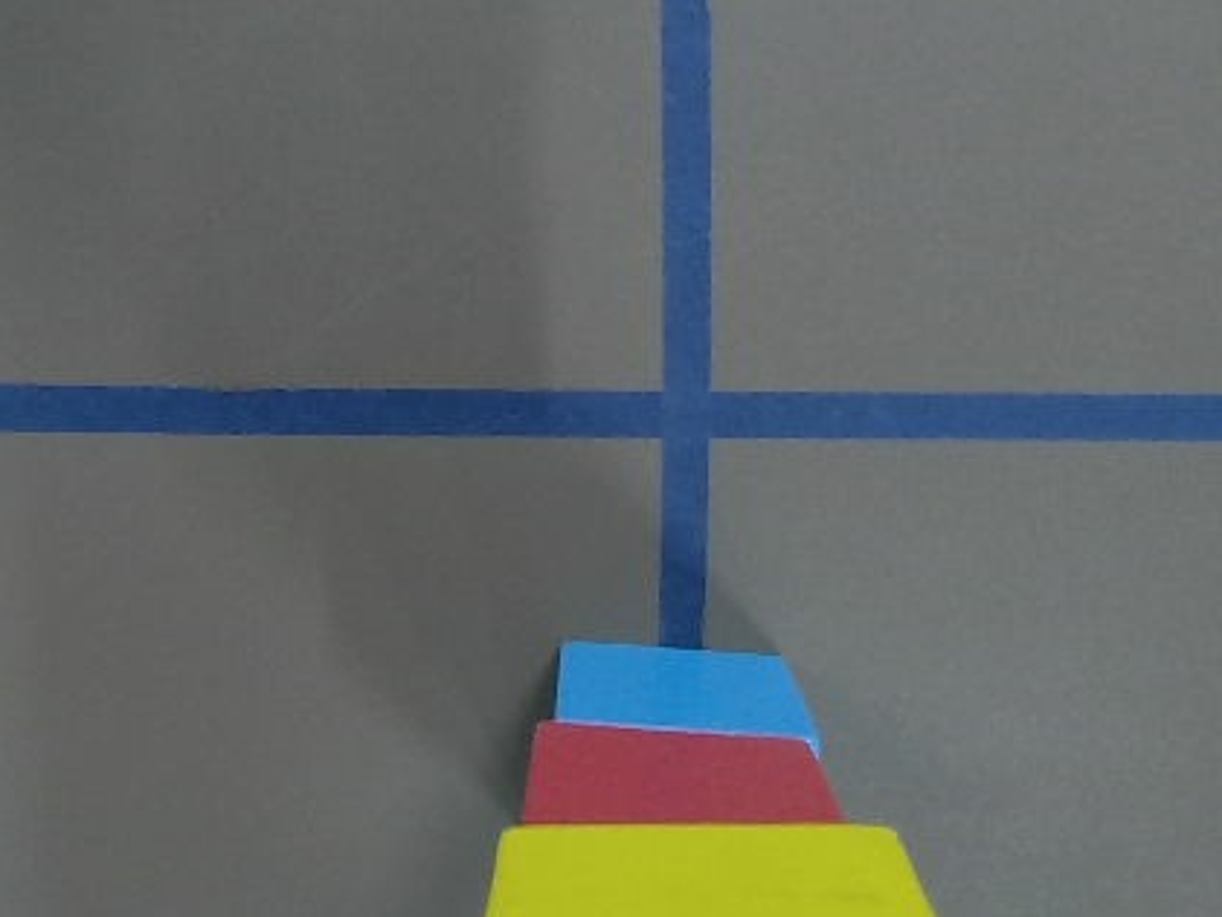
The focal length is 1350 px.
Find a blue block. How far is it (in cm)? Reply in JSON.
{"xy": [640, 689], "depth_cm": 26.2}
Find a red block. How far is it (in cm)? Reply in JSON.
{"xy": [608, 776], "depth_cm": 22.1}
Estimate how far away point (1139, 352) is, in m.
0.283
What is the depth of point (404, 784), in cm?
29.1
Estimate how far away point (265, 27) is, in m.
0.270
